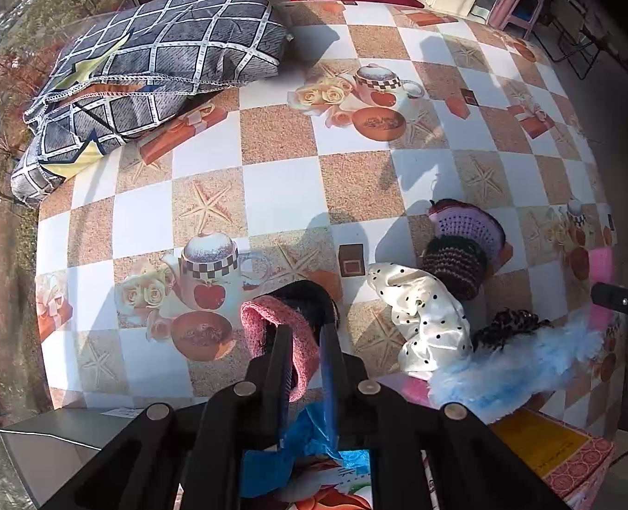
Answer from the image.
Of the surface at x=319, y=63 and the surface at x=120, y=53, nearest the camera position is the surface at x=120, y=53.
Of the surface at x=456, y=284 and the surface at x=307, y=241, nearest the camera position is the surface at x=456, y=284.
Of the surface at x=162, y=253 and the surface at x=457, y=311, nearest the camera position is the surface at x=457, y=311.
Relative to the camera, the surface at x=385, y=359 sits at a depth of 8.3 inches.
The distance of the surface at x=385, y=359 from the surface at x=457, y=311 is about 3.4 inches.
